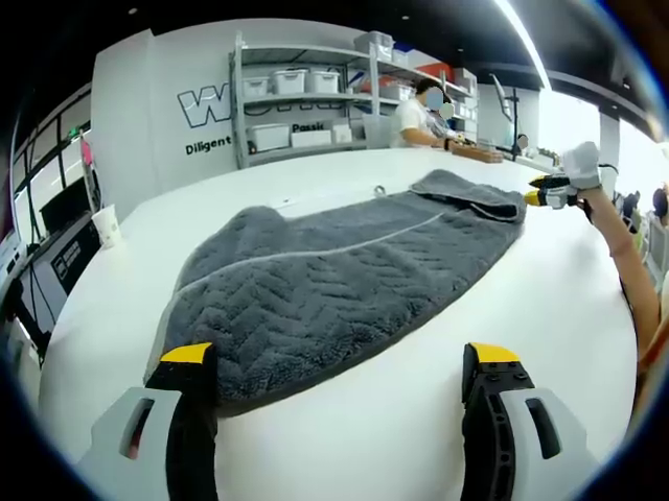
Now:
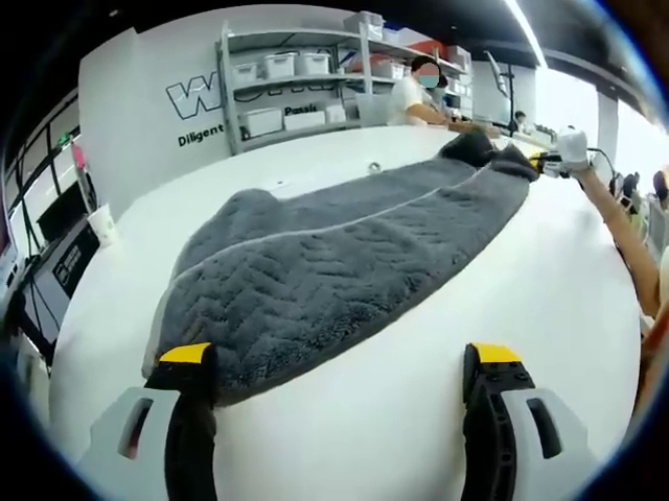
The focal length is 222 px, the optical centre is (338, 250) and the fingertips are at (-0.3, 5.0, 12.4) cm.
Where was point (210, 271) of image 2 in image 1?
[216, 284]
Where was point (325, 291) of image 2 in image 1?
[329, 312]
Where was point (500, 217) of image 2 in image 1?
[499, 245]
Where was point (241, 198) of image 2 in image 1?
[249, 215]
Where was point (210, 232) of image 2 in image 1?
[216, 245]
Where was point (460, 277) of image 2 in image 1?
[460, 302]
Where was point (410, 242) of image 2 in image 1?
[412, 268]
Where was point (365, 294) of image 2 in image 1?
[368, 317]
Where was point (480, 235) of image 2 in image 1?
[480, 262]
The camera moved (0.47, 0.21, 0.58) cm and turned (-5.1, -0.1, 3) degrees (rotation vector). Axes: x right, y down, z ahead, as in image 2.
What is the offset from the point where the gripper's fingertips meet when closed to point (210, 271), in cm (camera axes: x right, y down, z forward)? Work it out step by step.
In image 1: (216, 284)
Lens distortion: too large to triangulate
Depth ≈ 15.7 cm
Right of the camera ≈ -10.3 cm
Down from the camera ≈ 1.6 cm
From the fingertips = (right, down, depth) - fingertips = (-10.3, 1.6, 15.7) - (-0.3, 5.0, 12.4) = (-10.0, -3.4, 3.3) cm
Between the fingers? no
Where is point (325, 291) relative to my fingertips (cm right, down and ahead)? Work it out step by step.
In image 1: (329, 312)
Lens distortion: small
Without the rotation = (329, 312) rotated by (5.1, 0.1, -3) degrees = (332, 292)
Shift in x = 332 - 325 = 7 px, too small to triangulate
Depth ≈ 14.8 cm
Right of the camera = (x - centre x) * depth / focal length = (325 - 338) * 14.8 / 222 = -0.9 cm
Down from the camera = (y - centre y) * depth / focal length = (291 - 250) * 14.8 / 222 = 2.7 cm
From the fingertips = (right, down, depth) - fingertips = (-0.9, 2.7, 14.8) - (-0.3, 5.0, 12.4) = (-0.6, -2.3, 2.4) cm
Between the fingers? no
